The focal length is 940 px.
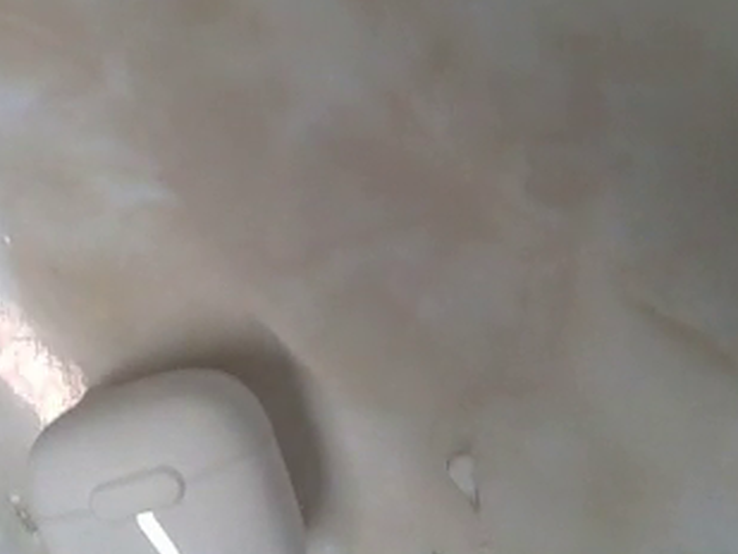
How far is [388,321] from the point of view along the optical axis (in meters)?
0.173

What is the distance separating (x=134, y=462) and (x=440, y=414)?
0.056 m

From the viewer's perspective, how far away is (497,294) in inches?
6.75

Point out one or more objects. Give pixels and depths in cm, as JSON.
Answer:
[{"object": "charging case", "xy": [168, 500], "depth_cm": 15.7}]

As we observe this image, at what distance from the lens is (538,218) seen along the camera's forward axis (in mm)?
169

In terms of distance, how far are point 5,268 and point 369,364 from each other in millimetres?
71

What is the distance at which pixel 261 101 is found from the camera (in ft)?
0.547

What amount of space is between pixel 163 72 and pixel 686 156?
93 mm

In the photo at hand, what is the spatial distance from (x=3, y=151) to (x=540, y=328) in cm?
10.4

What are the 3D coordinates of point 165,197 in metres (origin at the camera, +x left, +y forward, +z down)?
(0.037, 0.170, -0.015)

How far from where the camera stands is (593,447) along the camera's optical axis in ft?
0.577

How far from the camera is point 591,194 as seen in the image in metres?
0.168

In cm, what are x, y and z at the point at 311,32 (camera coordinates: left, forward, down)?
(1.0, 16.4, -4.4)

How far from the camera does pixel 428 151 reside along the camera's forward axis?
6.58 inches

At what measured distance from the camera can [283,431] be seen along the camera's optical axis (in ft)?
0.583
